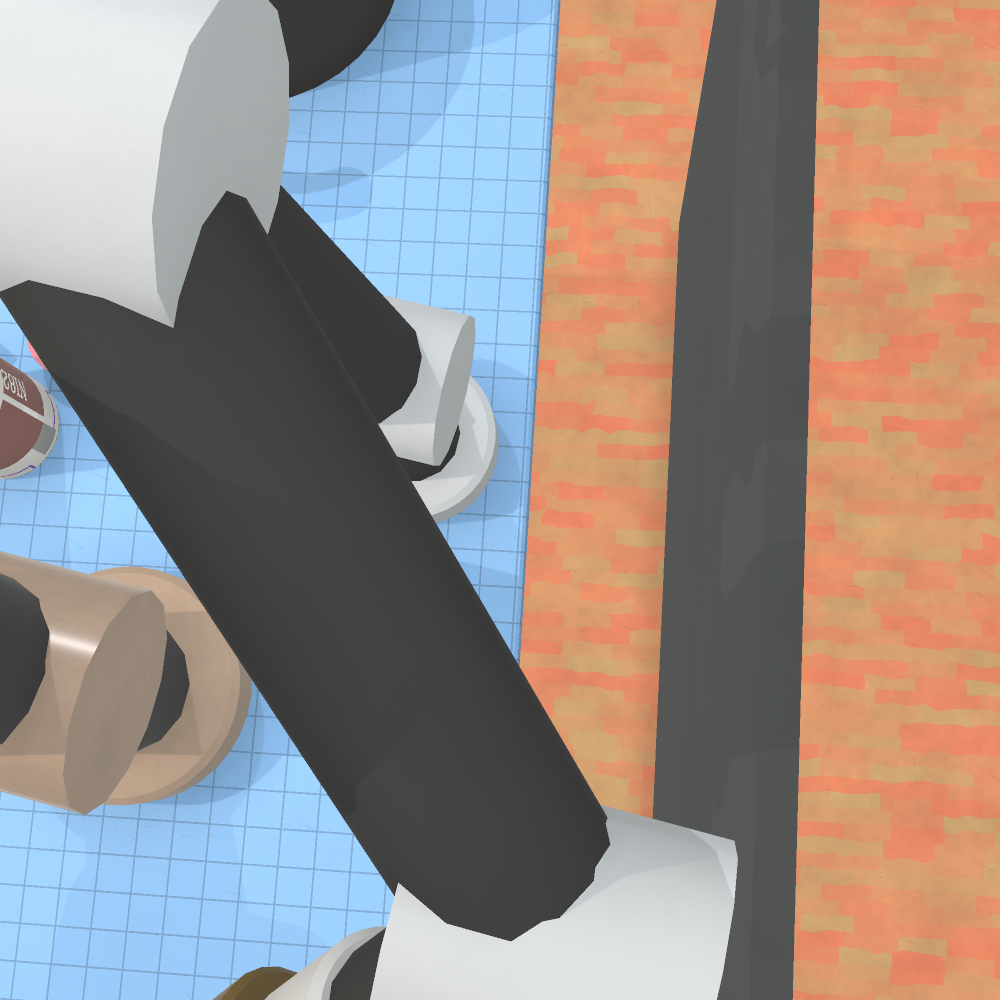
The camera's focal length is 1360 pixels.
**Question:** Find the depth of the point at (543, 826). Tell me briefly.
**Answer:** 32.3 cm.

**Question:** depth of the point at (66, 639)
Answer in a sentence.
**Answer:** The camera is 56.8 cm from the point at (66, 639).

**Question:** Need the camera-distance difference: the point at (3, 444) minus the point at (524, 775). Tell me briefly.
**Answer:** Around 45.0 cm deeper.

